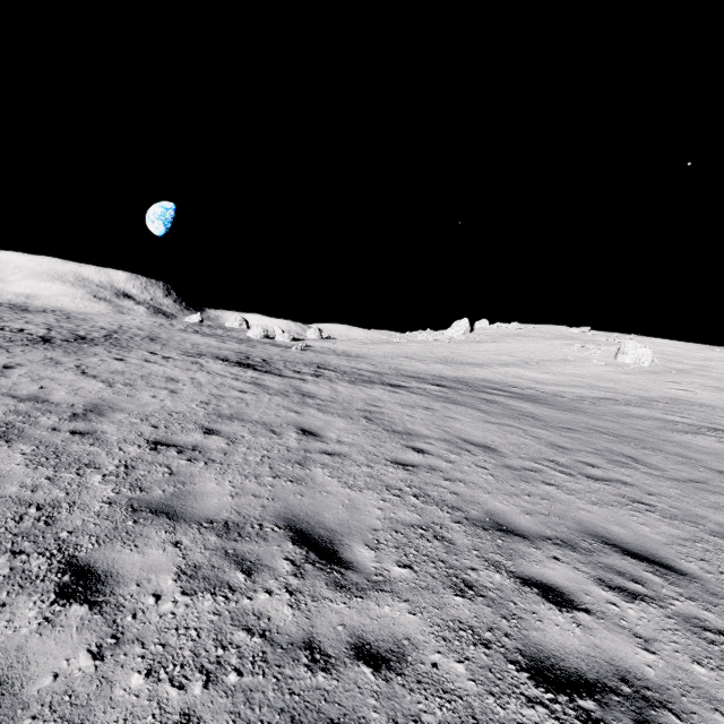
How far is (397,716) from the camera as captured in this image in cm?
217

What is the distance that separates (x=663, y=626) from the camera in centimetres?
331

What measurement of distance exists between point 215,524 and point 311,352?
32519 millimetres

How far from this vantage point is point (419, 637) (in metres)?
2.78

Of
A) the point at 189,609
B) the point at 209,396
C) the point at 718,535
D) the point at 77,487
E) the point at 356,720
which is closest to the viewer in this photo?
the point at 356,720

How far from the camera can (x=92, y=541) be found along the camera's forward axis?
3301 millimetres

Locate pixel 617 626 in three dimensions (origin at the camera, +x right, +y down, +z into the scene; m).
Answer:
(2.27, 2.35, 3.22)

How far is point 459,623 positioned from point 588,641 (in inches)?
42.5

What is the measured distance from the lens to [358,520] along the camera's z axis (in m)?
4.38

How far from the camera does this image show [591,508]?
5820mm

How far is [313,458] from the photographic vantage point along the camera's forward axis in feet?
20.4

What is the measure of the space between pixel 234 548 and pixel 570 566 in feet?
12.0

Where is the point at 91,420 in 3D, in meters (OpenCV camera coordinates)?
(-4.89, 1.05, 6.54)

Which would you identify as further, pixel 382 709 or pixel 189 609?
pixel 189 609

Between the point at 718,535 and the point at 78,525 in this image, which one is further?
the point at 718,535

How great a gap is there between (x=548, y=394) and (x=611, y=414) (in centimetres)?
510

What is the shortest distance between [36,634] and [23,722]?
24.1 inches

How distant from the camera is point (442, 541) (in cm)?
420

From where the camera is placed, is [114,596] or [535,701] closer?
[535,701]

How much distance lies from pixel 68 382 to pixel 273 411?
202 inches

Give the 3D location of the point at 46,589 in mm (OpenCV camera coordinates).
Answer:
(-2339, 1692, 2688)

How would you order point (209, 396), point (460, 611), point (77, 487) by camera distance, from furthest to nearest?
point (209, 396) > point (77, 487) > point (460, 611)

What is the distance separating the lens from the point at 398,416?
34.5ft
